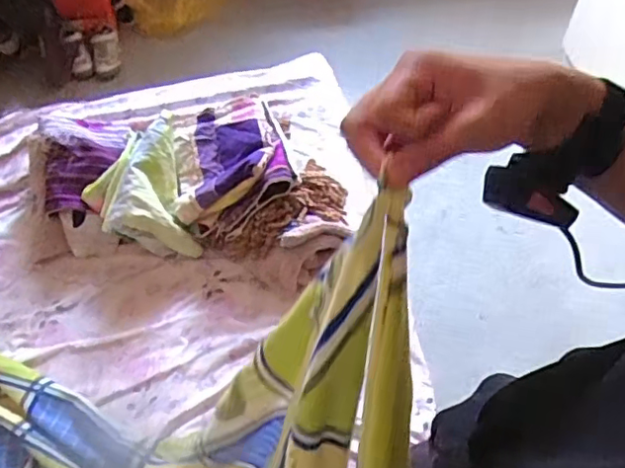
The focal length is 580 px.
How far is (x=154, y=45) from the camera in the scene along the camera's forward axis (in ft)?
6.496

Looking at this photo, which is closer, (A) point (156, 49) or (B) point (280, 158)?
(B) point (280, 158)

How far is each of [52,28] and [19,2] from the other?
108 millimetres

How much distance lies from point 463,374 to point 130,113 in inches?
37.10

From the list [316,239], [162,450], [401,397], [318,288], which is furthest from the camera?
[316,239]

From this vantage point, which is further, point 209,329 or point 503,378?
point 209,329

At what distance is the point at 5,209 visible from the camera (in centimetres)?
110.8

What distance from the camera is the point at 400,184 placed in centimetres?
35.6

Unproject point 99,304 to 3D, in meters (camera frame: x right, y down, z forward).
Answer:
(-0.371, 0.123, 1.005)

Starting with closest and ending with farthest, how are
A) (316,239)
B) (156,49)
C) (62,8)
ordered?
(316,239), (62,8), (156,49)

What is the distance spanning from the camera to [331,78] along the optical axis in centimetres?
119.5

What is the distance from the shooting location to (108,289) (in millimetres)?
1025

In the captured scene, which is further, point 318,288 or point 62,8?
point 62,8

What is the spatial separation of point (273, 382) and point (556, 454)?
0.934ft

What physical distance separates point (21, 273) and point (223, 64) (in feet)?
4.032

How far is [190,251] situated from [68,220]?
0.219 meters

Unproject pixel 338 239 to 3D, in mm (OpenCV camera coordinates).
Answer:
(43, 9, 958)

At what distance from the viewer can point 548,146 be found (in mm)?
391

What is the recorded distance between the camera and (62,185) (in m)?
1.014

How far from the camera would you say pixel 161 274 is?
3.383 feet

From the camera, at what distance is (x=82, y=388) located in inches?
36.26

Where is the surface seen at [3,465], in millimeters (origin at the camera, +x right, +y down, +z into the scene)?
(-461, 346, 862)

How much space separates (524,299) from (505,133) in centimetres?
105.5
